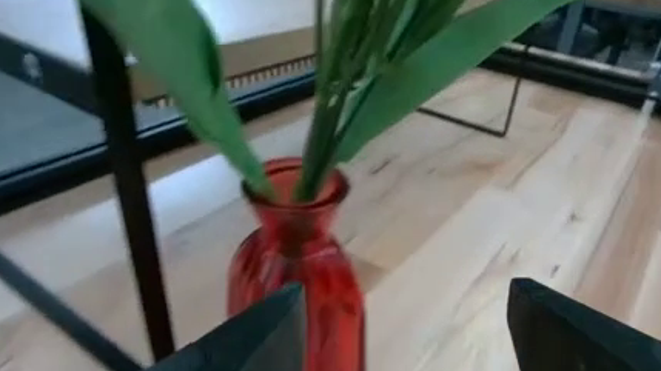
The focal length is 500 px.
1. Any idea how far the red vase at <333, 328> is from the spot at <353, 23>? Answer in m. Leave out the unit.
0.108
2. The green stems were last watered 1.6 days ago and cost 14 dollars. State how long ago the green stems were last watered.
The green stems were last watered 1.6 days ago.
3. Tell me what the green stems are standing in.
The green stems are in a red glass vase.
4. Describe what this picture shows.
A red glass vase holding green stems and leaves is seen close up between the dark gripper fingers, with pale wood planks and black metal bars around it.
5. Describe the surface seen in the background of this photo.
It is a light-coloured wooden surface with a plank pattern.
